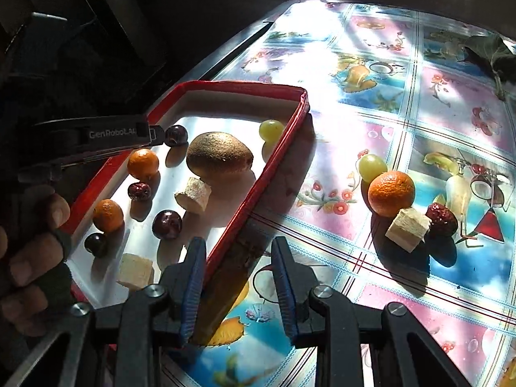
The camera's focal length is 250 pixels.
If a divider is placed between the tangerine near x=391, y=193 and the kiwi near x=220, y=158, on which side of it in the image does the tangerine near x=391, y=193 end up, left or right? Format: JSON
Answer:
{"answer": "right"}
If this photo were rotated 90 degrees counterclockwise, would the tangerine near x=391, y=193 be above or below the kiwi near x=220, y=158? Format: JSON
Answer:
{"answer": "above"}
